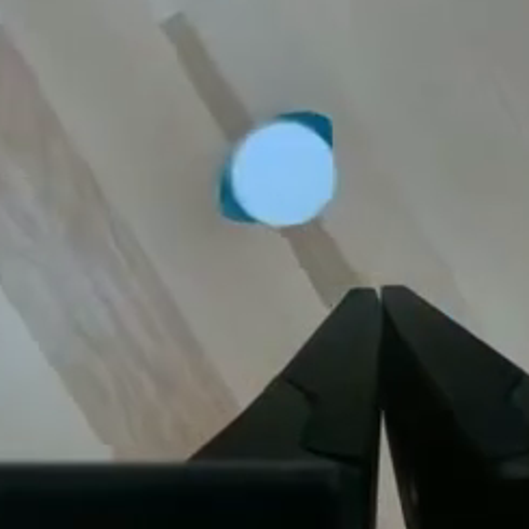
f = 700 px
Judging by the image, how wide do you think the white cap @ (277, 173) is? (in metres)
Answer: 0.023
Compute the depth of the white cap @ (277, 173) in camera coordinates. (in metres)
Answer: 0.151
